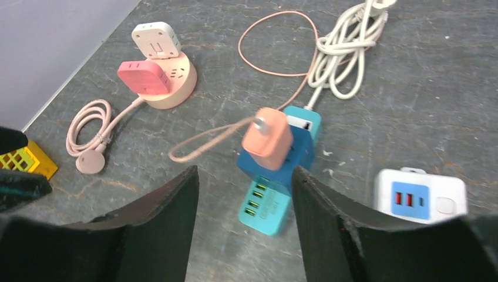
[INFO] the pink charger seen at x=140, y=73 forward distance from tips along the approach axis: 21 centimeters.
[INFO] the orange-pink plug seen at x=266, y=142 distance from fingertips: 6 centimeters.
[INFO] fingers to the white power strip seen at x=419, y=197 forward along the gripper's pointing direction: 4 centimeters.
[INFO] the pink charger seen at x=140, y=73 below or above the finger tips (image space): Above.
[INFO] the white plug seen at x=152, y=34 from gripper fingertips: 32 centimeters.
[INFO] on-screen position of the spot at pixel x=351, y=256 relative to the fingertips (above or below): Below.
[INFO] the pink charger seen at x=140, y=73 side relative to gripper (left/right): Left.
